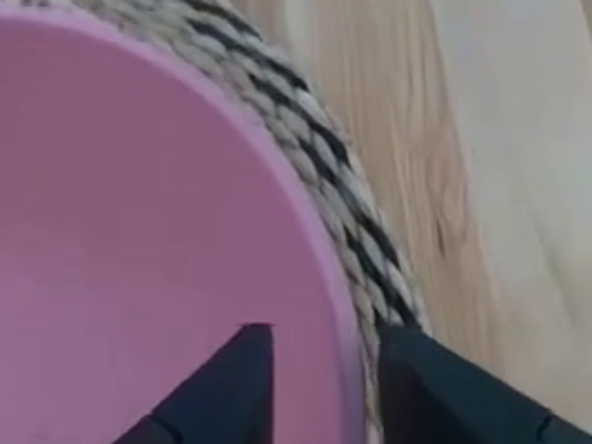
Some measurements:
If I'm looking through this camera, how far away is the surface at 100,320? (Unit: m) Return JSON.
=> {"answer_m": 0.17}
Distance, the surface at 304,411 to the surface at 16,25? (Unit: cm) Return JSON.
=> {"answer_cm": 9}
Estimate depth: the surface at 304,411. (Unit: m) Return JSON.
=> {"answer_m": 0.12}
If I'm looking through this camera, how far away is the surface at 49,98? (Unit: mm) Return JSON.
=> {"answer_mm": 147}
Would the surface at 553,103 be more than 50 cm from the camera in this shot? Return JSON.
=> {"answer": false}
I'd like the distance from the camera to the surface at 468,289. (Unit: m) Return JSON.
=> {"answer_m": 0.19}
